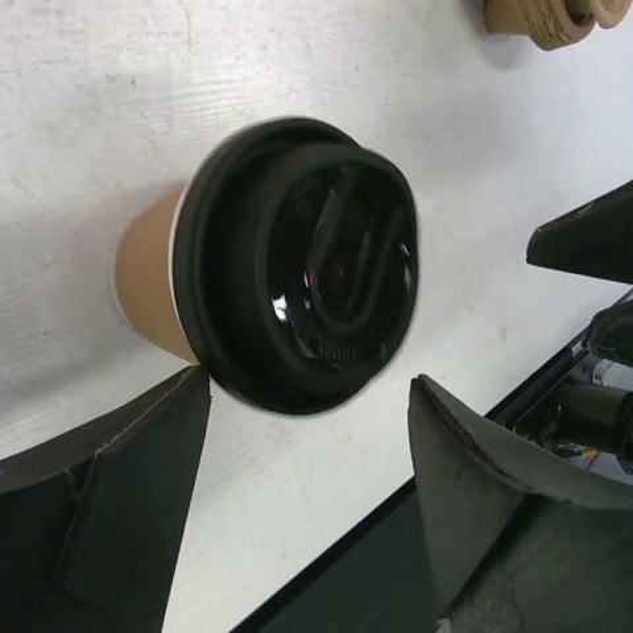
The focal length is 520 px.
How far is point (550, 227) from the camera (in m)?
0.199
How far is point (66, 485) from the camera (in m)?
0.070
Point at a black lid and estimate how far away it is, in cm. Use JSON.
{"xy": [296, 249], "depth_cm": 13.8}
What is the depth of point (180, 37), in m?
0.219
